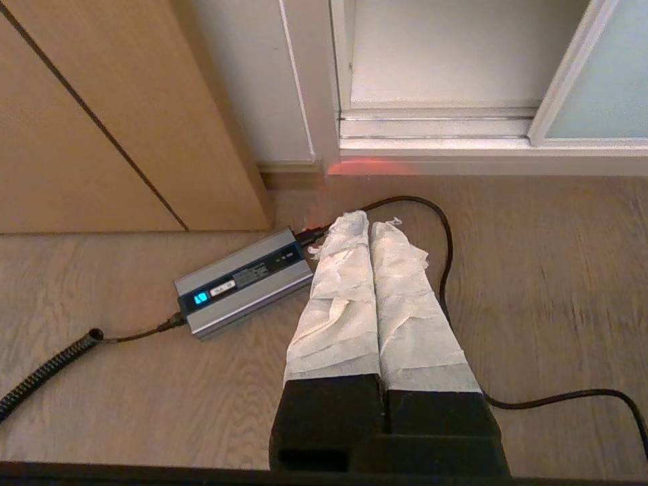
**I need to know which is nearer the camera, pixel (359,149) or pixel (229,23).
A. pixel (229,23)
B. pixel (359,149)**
A

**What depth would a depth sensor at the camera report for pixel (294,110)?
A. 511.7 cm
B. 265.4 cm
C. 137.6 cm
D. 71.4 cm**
D

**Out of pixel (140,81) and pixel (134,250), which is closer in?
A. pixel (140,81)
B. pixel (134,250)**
A

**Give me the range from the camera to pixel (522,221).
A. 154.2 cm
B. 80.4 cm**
B

